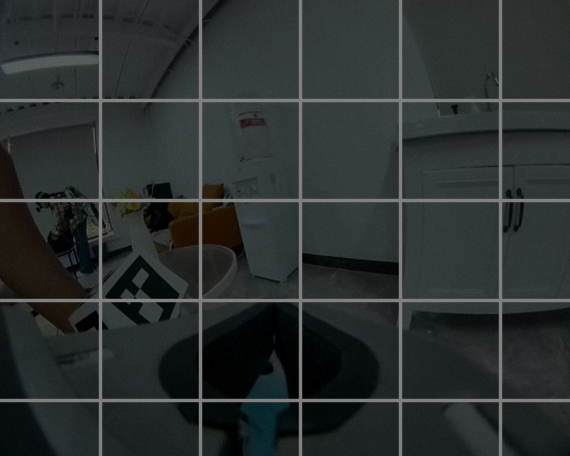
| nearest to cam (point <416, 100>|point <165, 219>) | Point <416, 100>. |
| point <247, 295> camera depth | 1.171 m. |
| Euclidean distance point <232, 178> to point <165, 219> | 1.486 m. |
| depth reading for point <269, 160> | 1.119 m. |
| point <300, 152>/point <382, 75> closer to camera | Point <382, 75>. |
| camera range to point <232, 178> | 1.179 m. |
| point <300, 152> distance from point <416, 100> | 0.781 m. |
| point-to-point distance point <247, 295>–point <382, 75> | 1.584 m. |
